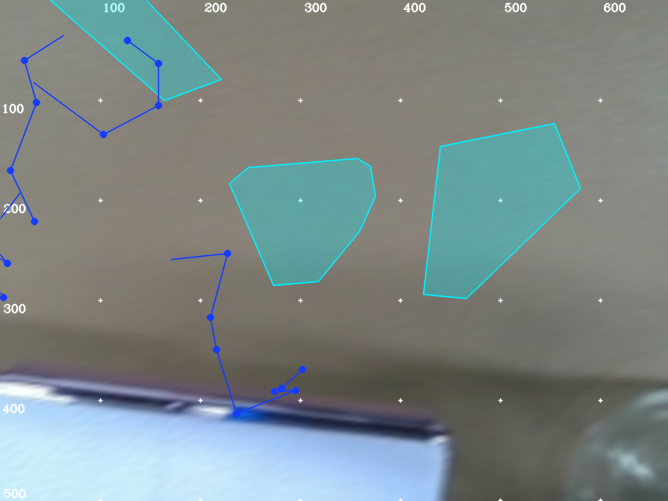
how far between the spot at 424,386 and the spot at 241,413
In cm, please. 10.1
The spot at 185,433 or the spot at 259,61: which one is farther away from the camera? spot at 259,61
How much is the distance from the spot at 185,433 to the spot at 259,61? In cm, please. 10.6
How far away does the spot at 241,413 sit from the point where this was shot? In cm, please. 13.2
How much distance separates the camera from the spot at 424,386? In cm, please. 22.5
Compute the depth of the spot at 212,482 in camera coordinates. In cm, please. 13.2
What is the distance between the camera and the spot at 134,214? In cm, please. 20.6
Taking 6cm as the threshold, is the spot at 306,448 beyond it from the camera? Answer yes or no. Yes.
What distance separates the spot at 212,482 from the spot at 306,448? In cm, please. 1.5
